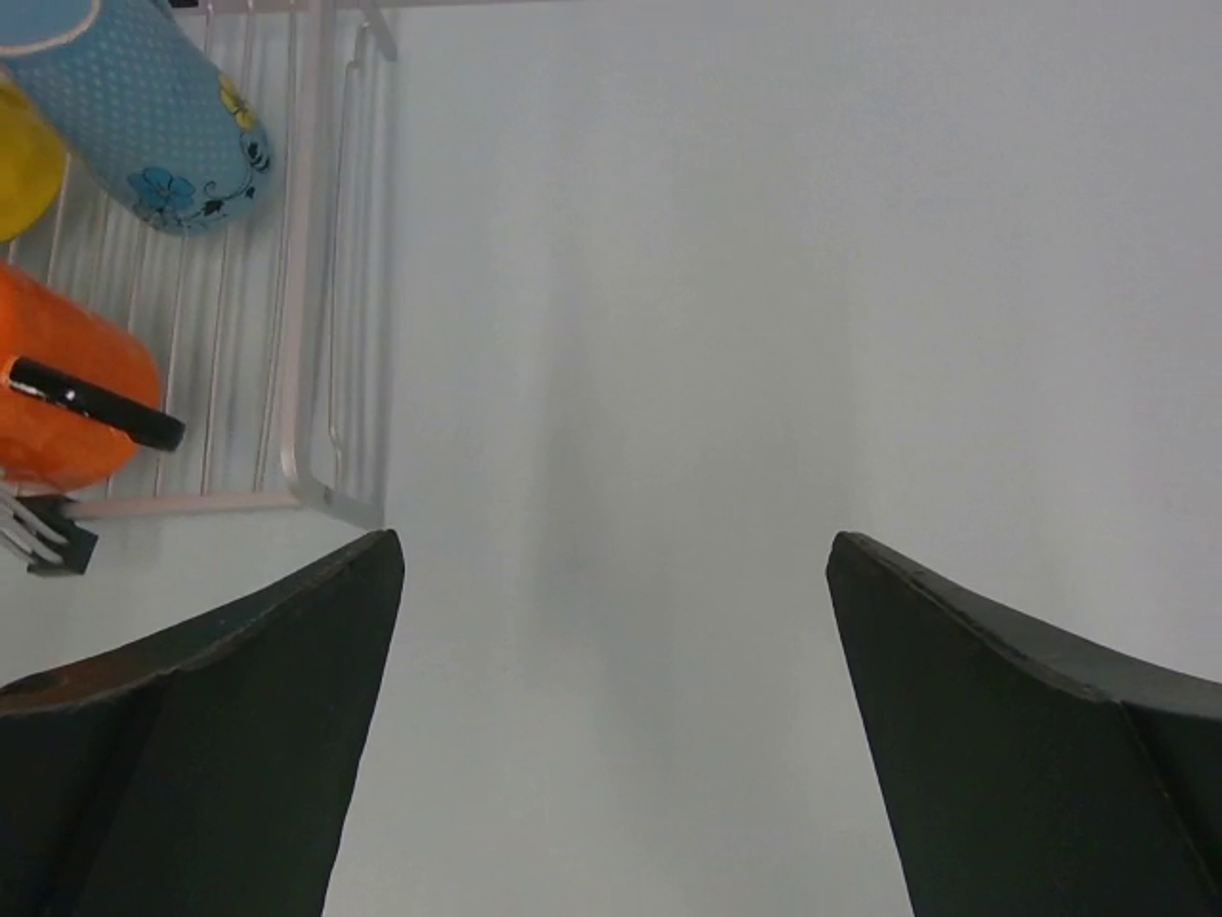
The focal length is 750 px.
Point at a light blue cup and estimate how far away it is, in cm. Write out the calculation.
Position in the image: (134, 96)
Edge pixels: (73, 149), (196, 46)
Apparent size = sqrt((196 - 73)^2 + (149 - 46)^2) = 160 px
Real size ≈ 7.0 cm
Distance from the camera = focal length * real size / apparent size = 750 * 7.0 / 160 = 32.8 cm
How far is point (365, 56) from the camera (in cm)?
46.2
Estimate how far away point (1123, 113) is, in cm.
42.3
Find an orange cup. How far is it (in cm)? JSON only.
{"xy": [79, 381], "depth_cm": 29.5}
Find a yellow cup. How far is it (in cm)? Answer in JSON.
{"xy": [31, 151], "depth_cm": 39.5}
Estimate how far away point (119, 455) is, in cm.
33.9
